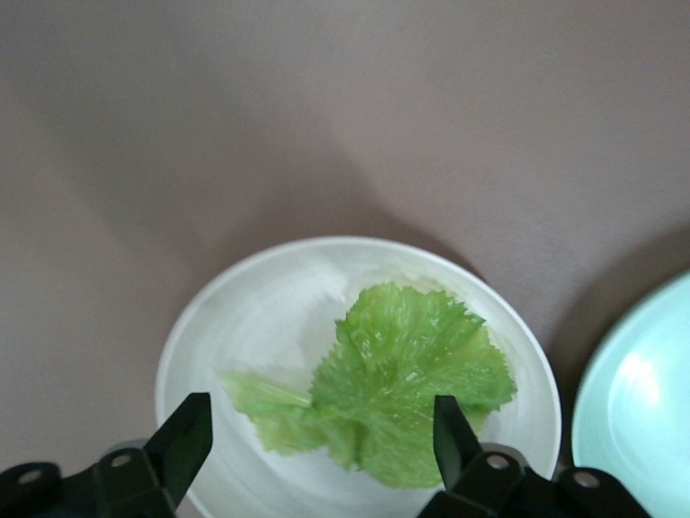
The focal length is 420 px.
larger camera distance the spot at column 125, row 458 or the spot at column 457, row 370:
The spot at column 457, row 370
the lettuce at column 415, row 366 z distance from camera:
8 inches
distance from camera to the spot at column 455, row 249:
9 inches
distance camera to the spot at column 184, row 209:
9 inches
